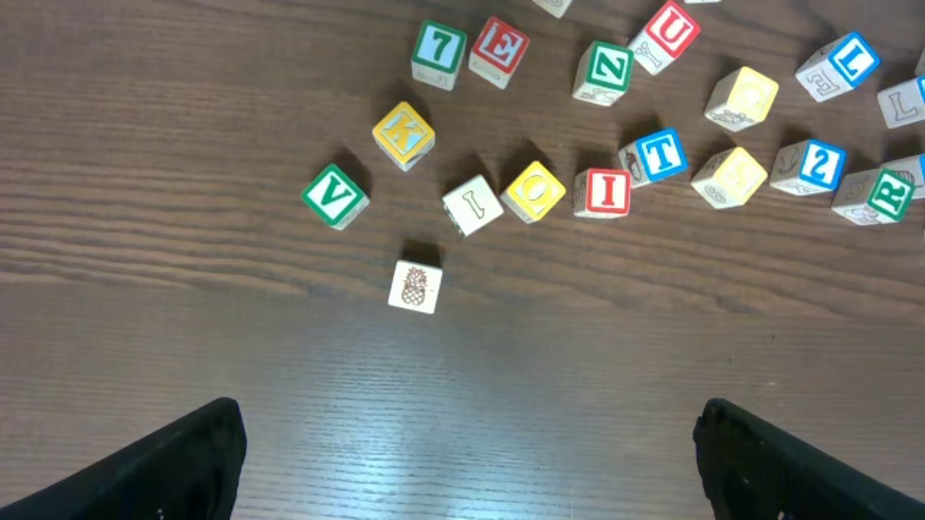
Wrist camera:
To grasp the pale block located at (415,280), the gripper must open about 3 centimetres.
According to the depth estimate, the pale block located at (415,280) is 30 centimetres from the camera.
